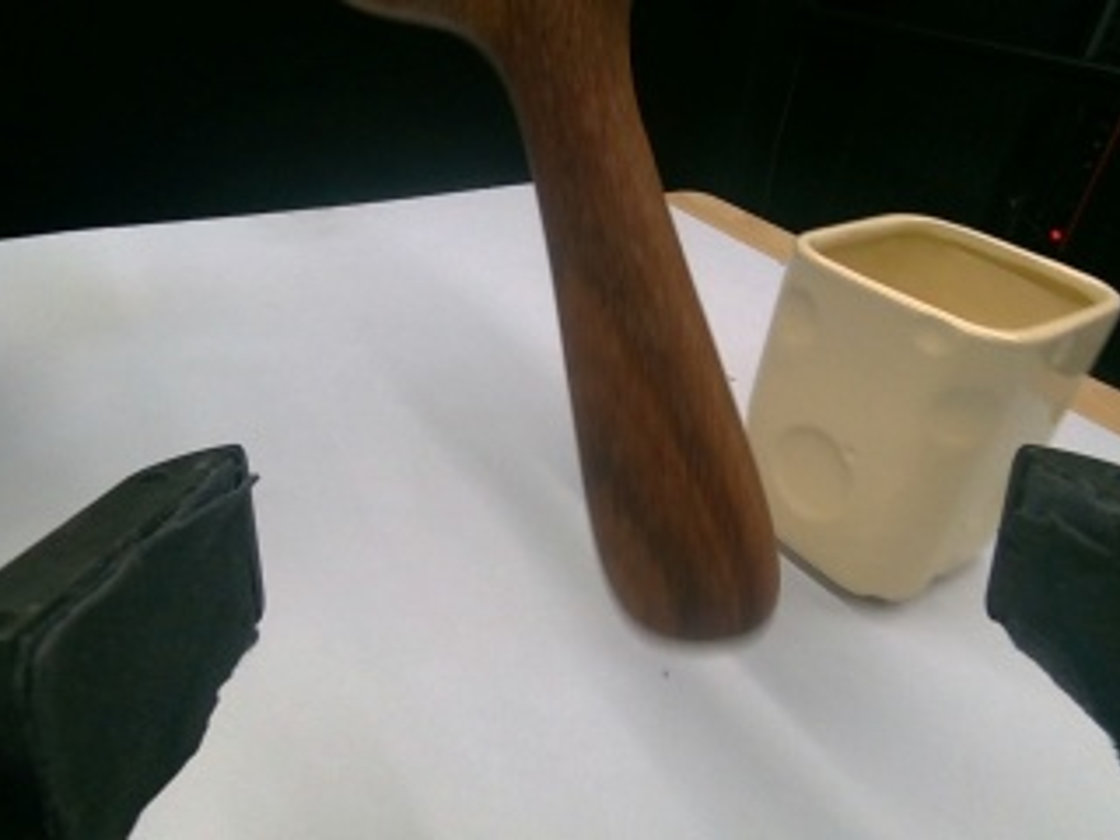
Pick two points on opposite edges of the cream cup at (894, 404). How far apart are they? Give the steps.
Real size ≈ 13.2 cm
Endpoints: (812, 569), (979, 234)
Size in the image = √((979 − 812)² + (569 − 234)²) = 374 px
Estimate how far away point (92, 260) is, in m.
0.426
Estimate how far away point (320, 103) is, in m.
0.599
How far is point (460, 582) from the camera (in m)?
0.258
